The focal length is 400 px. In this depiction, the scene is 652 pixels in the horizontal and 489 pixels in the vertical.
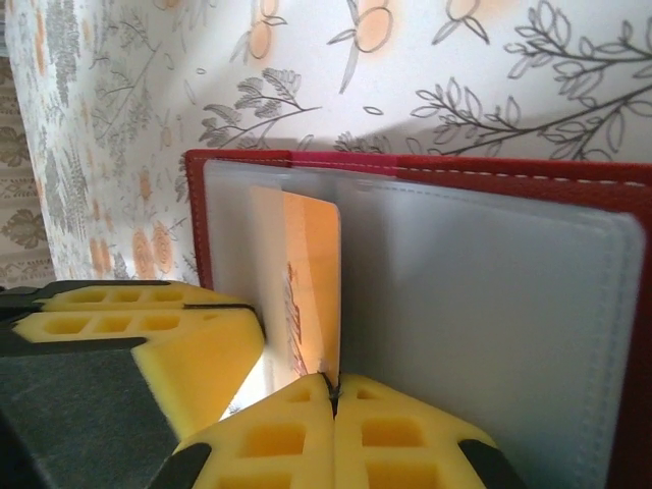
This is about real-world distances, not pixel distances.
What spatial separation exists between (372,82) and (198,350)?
8.2 cm

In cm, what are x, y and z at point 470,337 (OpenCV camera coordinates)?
(2.4, 1.6, 6.9)

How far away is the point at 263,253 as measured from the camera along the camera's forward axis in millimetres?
114

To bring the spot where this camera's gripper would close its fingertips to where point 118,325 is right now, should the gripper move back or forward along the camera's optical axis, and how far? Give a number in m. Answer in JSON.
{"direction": "forward", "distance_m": 0.019}

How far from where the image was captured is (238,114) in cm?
13.9

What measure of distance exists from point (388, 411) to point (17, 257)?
79.2cm

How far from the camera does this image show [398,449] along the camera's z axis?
6.1cm

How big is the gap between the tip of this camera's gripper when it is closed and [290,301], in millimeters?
26

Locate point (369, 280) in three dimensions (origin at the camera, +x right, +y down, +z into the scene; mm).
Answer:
(9, 8, 86)

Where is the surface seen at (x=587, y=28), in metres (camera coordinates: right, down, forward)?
(0.040, -0.033, 0.060)

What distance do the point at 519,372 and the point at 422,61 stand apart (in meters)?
0.062

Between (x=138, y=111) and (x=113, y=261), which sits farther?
(x=113, y=261)

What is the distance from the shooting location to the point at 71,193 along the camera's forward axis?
405mm

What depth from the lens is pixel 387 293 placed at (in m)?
0.082

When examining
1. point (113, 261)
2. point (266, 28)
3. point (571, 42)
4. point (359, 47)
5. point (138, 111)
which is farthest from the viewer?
point (113, 261)

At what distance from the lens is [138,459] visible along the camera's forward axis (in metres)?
0.101

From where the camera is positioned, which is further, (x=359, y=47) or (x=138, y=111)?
(x=138, y=111)

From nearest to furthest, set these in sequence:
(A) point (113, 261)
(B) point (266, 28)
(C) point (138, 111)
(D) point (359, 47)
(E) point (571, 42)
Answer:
(E) point (571, 42), (D) point (359, 47), (B) point (266, 28), (C) point (138, 111), (A) point (113, 261)

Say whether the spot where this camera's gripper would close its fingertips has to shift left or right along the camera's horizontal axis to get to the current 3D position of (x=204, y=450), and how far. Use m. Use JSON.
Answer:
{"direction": "left", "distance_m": 0.021}

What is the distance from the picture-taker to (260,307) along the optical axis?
0.123 meters

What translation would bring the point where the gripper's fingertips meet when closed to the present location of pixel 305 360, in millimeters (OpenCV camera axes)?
(-7, -6, 8)

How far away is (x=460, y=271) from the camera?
6.8cm

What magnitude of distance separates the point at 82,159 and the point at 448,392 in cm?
37.5

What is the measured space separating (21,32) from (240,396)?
0.557 metres

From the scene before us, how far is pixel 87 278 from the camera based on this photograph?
42.0cm

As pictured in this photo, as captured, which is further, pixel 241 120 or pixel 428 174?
pixel 241 120

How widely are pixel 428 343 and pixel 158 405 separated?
0.070 m
